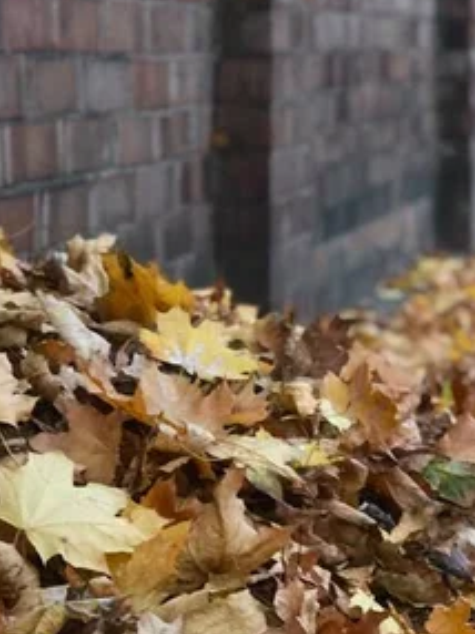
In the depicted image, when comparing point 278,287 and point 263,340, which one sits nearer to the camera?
point 263,340

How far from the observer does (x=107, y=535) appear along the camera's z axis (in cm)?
219

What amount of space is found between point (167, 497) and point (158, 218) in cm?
281

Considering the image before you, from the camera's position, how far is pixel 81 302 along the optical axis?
293cm

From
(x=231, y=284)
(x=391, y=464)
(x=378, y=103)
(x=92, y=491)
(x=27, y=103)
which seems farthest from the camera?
(x=378, y=103)

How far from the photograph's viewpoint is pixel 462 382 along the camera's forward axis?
3918mm

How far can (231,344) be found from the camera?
3039mm

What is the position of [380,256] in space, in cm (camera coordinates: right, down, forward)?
(65, -28, 750)

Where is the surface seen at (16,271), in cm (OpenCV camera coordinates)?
(-40, -8, 299)

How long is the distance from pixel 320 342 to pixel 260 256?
2455 millimetres

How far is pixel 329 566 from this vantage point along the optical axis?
7.98 ft

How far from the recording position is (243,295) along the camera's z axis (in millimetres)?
5562

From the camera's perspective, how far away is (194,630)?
2.13 m

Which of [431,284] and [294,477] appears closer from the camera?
[294,477]

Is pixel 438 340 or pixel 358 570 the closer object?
pixel 358 570

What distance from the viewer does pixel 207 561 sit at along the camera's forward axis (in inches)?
89.0

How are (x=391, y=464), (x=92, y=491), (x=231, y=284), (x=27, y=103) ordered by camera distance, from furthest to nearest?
(x=231, y=284)
(x=27, y=103)
(x=391, y=464)
(x=92, y=491)

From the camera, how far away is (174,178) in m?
5.20

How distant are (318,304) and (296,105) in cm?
87

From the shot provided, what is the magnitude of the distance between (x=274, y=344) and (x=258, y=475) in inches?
26.2

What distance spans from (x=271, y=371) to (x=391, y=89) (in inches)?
193

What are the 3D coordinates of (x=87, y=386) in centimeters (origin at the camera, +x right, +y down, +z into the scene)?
(-23, 11, 254)

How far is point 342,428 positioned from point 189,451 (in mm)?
359
